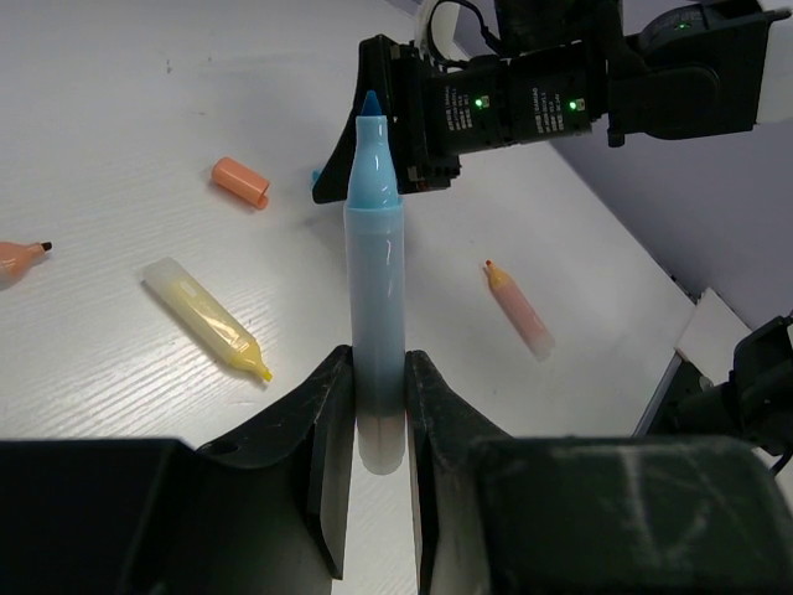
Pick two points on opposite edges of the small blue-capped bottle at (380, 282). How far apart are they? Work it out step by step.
True size: about 1.3 cm
Endpoints: (348, 283), (403, 282)
Size in pixels = sqrt((403 - 348)^2 + (283 - 282)^2) = 55 px
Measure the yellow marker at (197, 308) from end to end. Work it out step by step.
True size: about 10.3 cm
Endpoints: (153, 264), (268, 379)
Size in pixels = sqrt((268 - 153)^2 + (379 - 264)^2) = 163 px
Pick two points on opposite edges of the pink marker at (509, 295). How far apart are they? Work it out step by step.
True size: about 10.6 cm
Endpoints: (486, 261), (549, 355)
Size in pixels = sqrt((549 - 486)^2 + (355 - 261)^2) = 113 px
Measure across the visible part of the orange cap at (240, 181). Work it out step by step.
True size: about 4.2 cm
Endpoints: (214, 165), (265, 196)
Size in pixels = sqrt((265 - 214)^2 + (196 - 165)^2) = 60 px
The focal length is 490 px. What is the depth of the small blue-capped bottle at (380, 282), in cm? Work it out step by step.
Distance from the camera = focal length * true size / size in pixels = 490 * 1.3 / 55 = 11.6 cm
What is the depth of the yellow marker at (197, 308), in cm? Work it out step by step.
Distance from the camera = focal length * true size / size in pixels = 490 * 10.3 / 163 = 31.0 cm
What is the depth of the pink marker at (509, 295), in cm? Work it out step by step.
Distance from the camera = focal length * true size / size in pixels = 490 * 10.6 / 113 = 46.0 cm
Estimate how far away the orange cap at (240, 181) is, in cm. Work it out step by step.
Distance from the camera = focal length * true size / size in pixels = 490 * 4.2 / 60 = 34.3 cm
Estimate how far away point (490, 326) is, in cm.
43.6
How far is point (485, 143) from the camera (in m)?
0.329
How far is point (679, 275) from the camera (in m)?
0.703
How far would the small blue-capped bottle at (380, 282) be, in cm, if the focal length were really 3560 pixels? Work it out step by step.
Distance from the camera = focal length * true size / size in pixels = 3560 * 1.3 / 55 = 84.1 cm
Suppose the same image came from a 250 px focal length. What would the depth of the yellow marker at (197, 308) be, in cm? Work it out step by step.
Distance from the camera = focal length * true size / size in pixels = 250 * 10.3 / 163 = 15.8 cm
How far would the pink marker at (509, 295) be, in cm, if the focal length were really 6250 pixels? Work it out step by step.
Distance from the camera = focal length * true size / size in pixels = 6250 * 10.6 / 113 = 586.3 cm
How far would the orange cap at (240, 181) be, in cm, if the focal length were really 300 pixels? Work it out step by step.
Distance from the camera = focal length * true size / size in pixels = 300 * 4.2 / 60 = 21.0 cm
